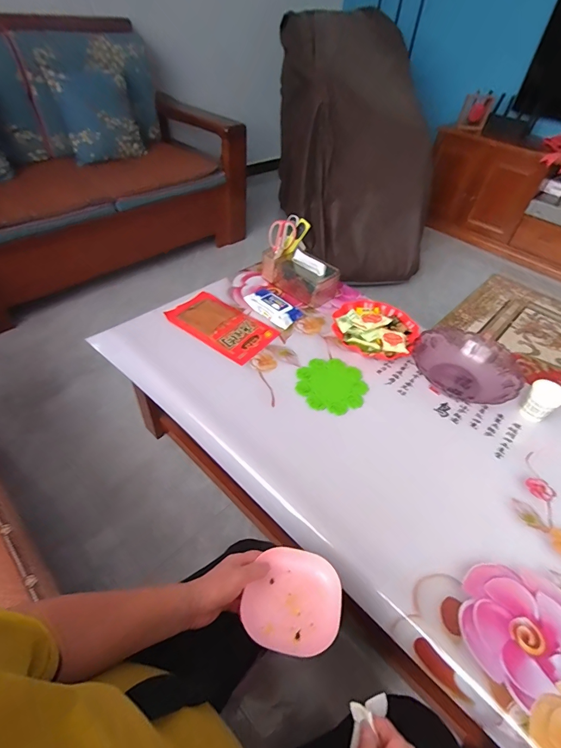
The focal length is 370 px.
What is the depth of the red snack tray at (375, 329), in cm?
100.9
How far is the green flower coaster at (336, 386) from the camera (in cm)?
89.5
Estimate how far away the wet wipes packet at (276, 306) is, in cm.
105.6
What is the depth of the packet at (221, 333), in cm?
99.9
